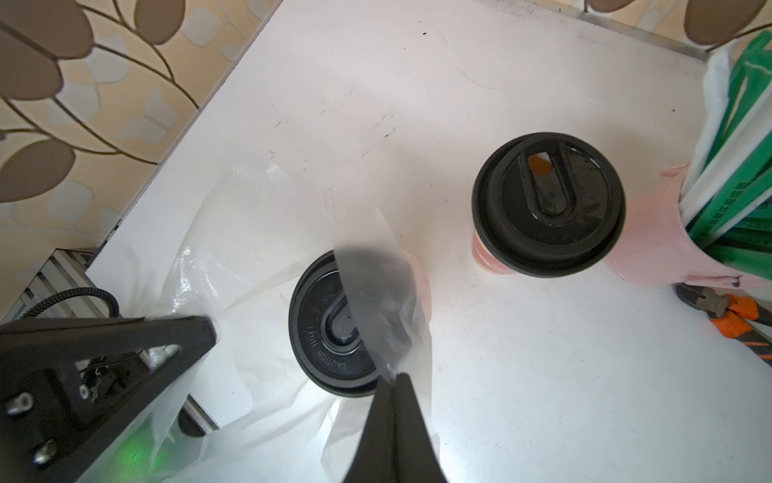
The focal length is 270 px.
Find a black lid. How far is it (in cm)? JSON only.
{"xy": [548, 195], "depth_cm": 16.4}
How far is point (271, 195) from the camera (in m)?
0.400
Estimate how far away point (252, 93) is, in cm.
45.5
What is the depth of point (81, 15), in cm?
36.2
